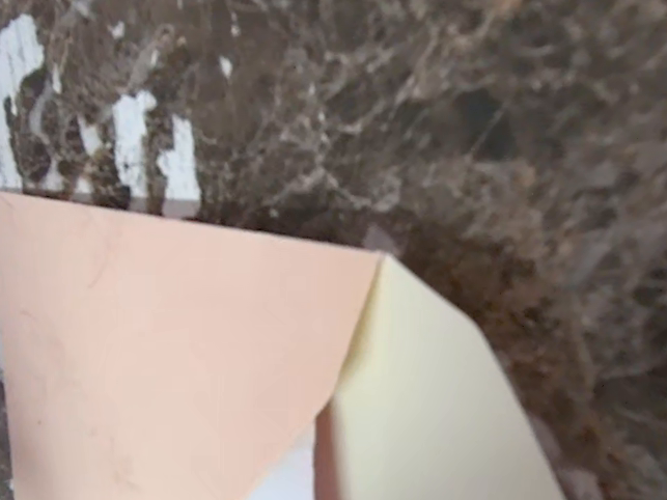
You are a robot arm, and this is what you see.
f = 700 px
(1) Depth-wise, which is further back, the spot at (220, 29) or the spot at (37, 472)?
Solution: the spot at (37, 472)
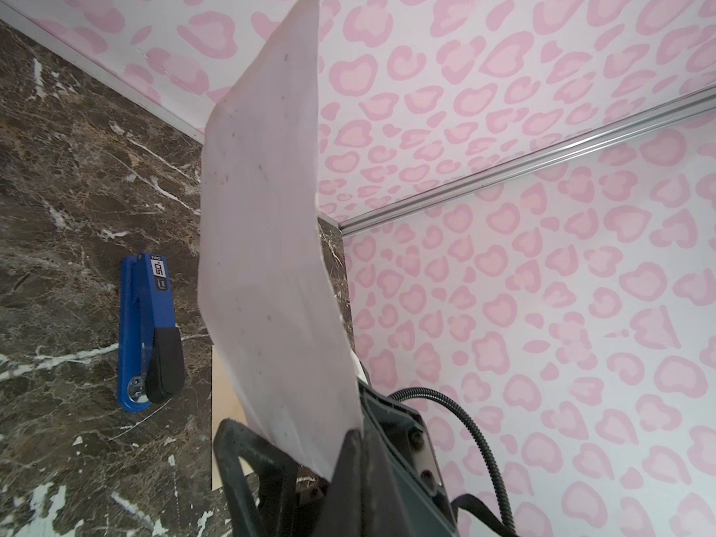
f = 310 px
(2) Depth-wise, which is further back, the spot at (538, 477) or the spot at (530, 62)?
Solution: the spot at (538, 477)
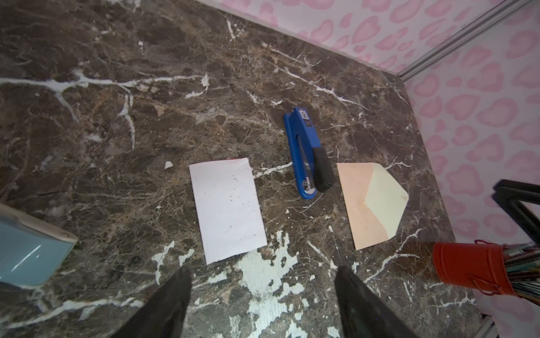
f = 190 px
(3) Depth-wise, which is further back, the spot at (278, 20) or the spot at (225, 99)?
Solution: the spot at (278, 20)
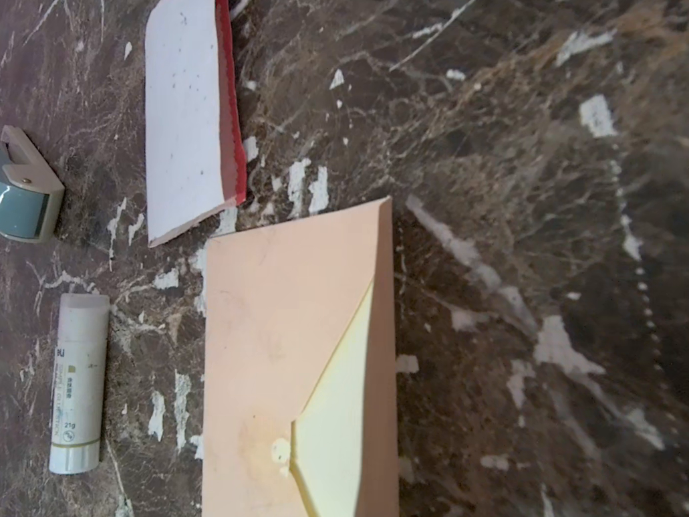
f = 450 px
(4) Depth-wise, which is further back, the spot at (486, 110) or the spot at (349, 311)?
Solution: the spot at (349, 311)
